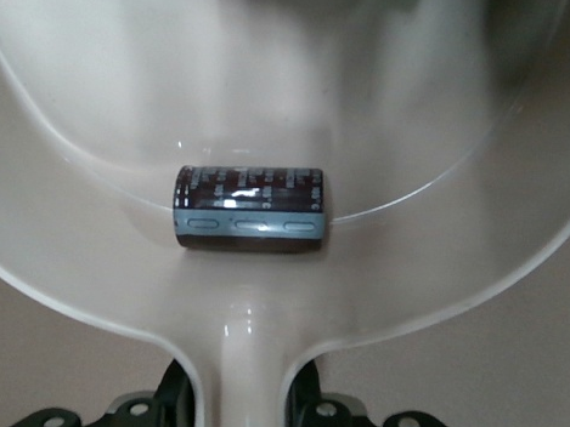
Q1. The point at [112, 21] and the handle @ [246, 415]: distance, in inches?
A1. Approx. 5.6 in.

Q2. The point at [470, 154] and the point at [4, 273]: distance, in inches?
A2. Approx. 6.3 in.

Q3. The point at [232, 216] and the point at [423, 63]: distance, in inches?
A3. Approx. 3.5 in.

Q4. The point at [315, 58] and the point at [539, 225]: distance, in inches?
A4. Approx. 3.7 in.

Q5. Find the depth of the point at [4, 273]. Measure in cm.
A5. Approx. 13.3 cm.

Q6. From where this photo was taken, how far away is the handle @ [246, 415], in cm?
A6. Approx. 13.3 cm.

